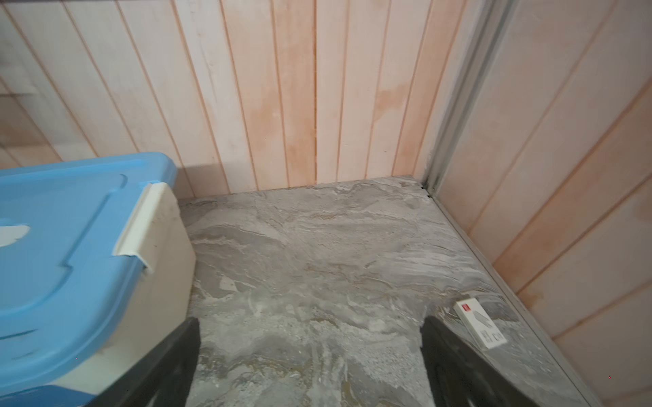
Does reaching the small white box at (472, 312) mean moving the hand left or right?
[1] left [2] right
[2] right

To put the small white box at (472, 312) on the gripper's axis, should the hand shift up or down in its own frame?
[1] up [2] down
[2] down

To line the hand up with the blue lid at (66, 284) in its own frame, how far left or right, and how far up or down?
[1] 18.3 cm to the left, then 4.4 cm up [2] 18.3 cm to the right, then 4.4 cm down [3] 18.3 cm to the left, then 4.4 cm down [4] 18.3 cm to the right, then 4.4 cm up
[3] 18.3 cm to the left, then 4.4 cm down

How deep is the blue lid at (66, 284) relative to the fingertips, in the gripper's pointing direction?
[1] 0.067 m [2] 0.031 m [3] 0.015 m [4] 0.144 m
[1] 0.067 m

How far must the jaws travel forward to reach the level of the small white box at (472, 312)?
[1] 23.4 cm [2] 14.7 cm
[2] 14.7 cm

